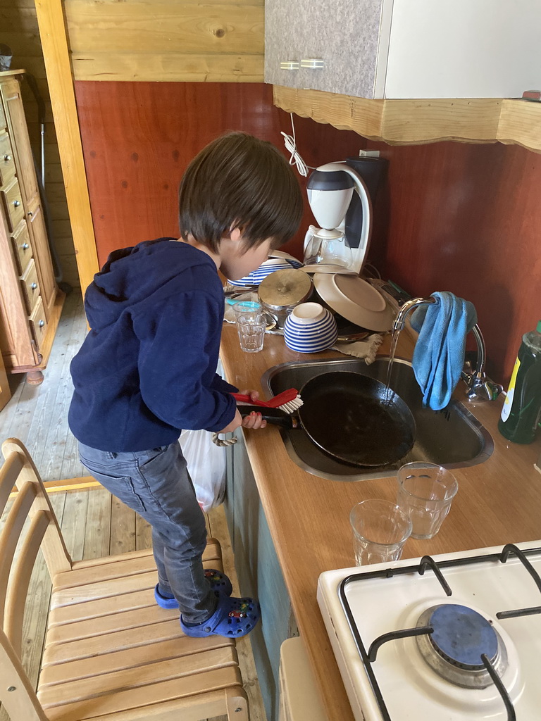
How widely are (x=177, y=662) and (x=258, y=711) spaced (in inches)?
20.2

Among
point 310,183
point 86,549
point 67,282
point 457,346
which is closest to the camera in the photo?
point 457,346

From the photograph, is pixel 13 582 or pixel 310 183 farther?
pixel 310 183

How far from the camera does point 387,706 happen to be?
0.53 m

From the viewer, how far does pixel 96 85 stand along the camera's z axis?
162 cm

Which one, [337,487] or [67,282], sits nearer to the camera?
[337,487]

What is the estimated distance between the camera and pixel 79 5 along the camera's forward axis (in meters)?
1.50

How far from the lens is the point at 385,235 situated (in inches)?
66.2

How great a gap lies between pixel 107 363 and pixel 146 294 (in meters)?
0.16

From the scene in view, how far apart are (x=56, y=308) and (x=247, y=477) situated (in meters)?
2.74

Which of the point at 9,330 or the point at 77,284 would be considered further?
the point at 77,284

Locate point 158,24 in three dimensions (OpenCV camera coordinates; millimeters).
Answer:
(-335, -1008, 1573)

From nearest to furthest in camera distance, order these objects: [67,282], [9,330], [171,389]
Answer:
[171,389], [9,330], [67,282]

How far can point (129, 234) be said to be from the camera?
72.9 inches

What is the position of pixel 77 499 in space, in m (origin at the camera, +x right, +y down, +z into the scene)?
(-0.75, 0.54, 2.04)

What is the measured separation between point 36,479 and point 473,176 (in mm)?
1122

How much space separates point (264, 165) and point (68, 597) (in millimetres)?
977

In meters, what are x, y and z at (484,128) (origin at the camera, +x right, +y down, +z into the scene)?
(0.35, -0.38, 0.85)

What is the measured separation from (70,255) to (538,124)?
3.71 m

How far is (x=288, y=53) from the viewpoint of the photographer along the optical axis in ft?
4.37

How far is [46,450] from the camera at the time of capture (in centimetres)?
229

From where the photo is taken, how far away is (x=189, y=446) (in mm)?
1645

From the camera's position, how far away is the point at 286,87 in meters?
1.46
